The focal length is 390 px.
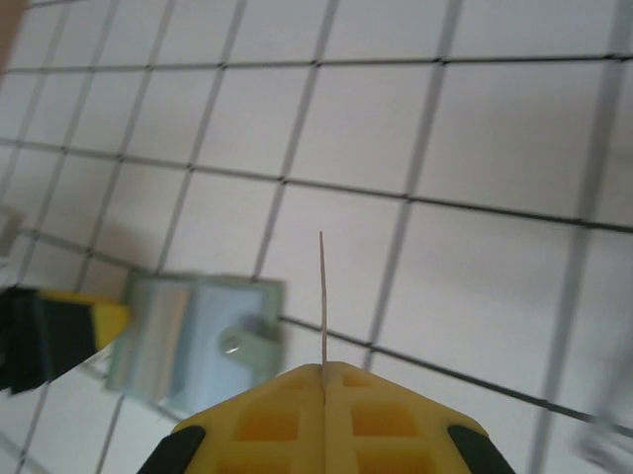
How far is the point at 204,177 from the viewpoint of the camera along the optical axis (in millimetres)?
341

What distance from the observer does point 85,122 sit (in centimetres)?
43.4

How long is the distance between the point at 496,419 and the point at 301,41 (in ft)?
1.012

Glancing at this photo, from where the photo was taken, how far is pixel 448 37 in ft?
0.887

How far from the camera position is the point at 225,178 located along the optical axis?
0.330 meters

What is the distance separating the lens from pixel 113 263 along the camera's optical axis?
0.368m

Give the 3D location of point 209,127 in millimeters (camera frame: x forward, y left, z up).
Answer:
(350, 96, 102)

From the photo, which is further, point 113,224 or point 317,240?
point 113,224

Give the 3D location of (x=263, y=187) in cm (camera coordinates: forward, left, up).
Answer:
(31.1, 4.2, 4.3)

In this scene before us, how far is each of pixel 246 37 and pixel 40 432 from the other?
1.364 ft

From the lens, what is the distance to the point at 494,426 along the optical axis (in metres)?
0.212

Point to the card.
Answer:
(323, 297)

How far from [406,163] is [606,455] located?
0.193 meters

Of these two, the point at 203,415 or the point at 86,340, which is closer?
the point at 203,415

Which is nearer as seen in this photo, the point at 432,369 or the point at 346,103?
the point at 432,369

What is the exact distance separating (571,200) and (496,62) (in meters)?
0.103

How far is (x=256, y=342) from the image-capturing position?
26.8 cm

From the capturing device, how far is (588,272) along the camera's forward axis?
0.208 m
